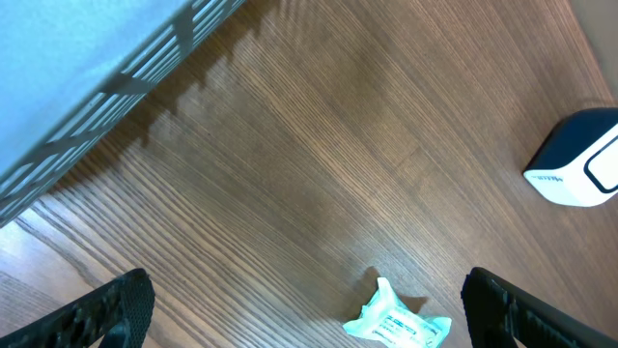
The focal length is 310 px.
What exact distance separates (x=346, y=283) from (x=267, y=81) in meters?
0.248

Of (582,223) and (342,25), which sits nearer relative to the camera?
(342,25)

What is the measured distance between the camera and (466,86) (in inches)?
15.08

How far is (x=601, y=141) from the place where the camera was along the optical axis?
0.362 meters

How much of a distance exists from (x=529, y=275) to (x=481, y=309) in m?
0.490

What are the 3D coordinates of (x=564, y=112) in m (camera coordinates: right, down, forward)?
(0.357, -0.088, 0.436)

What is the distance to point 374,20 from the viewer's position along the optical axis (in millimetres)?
337

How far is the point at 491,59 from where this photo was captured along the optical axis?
387 mm

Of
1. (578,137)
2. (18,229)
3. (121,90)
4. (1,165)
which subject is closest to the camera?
(1,165)

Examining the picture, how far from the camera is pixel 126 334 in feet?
0.273

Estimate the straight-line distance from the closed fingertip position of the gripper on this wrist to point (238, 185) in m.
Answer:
0.240

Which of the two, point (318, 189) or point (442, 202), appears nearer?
point (318, 189)

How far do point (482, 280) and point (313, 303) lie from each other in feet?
1.022

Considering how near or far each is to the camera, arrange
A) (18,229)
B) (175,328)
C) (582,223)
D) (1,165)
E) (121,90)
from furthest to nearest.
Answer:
1. (582,223)
2. (175,328)
3. (18,229)
4. (121,90)
5. (1,165)

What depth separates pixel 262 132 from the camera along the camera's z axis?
321mm

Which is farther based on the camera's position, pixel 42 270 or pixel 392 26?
pixel 392 26

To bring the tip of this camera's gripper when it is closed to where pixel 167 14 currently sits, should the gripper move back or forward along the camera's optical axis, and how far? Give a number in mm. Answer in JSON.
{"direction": "forward", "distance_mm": 27}

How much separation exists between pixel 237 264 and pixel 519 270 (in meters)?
0.412

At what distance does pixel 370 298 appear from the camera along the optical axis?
1.284 feet

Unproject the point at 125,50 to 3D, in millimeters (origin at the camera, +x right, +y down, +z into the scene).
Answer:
(-71, -48, 119)

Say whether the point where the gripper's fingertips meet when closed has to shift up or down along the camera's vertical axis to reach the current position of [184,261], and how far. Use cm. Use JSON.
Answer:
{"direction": "down", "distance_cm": 5.5}

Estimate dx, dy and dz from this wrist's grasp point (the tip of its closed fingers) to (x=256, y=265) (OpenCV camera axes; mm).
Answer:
(-58, 65, 246)

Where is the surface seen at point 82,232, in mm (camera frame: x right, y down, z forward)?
(-212, 54, 289)

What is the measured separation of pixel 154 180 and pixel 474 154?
1.238ft

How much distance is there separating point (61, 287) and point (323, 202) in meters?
0.267

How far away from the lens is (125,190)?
29.4cm

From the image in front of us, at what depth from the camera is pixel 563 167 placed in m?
0.376
